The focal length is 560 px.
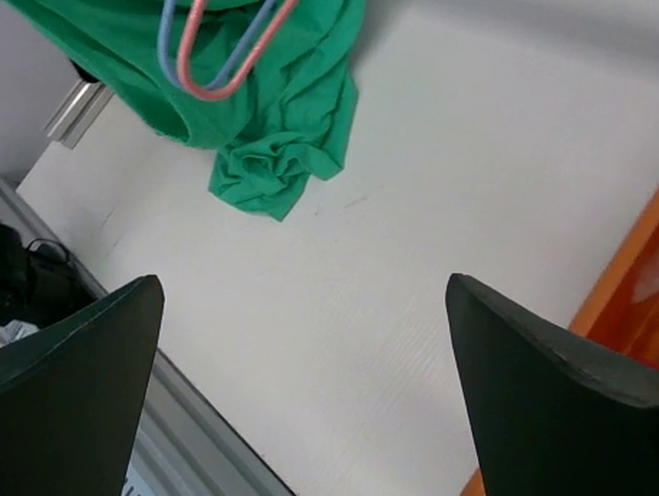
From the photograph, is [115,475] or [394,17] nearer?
[115,475]

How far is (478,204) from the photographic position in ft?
1.568

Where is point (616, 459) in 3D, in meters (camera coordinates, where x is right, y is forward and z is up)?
(0.036, 0.071, -0.026)

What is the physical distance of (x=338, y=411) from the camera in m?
0.468

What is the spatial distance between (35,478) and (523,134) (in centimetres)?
47.0

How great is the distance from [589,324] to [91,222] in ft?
1.986

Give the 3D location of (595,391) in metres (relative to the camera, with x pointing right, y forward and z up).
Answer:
(0.035, 0.076, -0.019)

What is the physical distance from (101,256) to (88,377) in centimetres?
60.3

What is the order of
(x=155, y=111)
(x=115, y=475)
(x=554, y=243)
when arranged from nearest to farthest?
(x=115, y=475) → (x=554, y=243) → (x=155, y=111)

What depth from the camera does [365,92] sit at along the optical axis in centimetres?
57.2

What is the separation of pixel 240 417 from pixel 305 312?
10.9cm

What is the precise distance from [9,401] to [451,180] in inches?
17.91

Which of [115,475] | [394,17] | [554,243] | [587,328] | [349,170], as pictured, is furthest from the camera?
[394,17]

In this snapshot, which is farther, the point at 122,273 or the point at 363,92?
the point at 122,273

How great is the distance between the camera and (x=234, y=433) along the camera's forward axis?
0.504 m

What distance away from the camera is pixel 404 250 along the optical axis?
492 mm

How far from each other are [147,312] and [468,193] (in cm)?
39.0

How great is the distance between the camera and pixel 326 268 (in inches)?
20.49

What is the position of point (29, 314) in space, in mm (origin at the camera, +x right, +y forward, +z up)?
(-315, 577, -69)

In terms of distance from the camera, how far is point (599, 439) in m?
0.075

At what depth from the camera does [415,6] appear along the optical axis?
22.96 inches

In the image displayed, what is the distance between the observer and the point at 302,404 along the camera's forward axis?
0.484 meters

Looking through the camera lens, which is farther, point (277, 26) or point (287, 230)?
point (287, 230)
